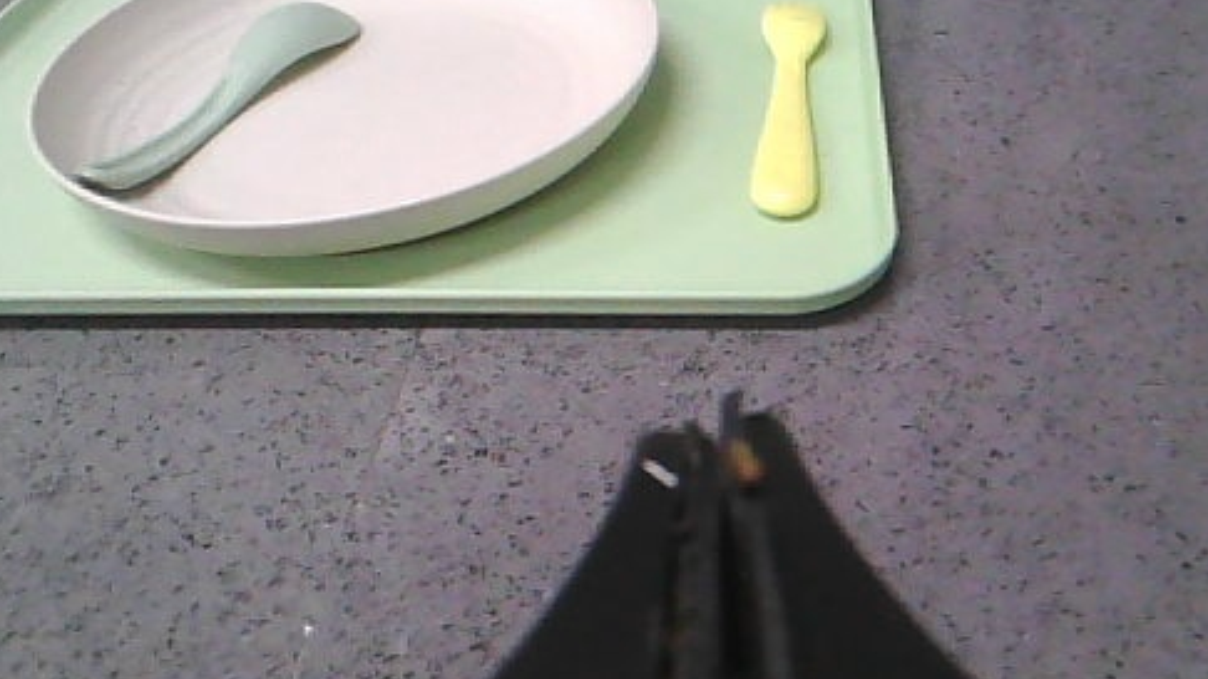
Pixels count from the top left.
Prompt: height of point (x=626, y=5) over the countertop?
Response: 2.6 cm

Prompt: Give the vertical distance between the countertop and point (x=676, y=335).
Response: 0.0 cm

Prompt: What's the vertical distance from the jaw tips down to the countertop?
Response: 15.1 cm

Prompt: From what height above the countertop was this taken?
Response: 24.4 cm

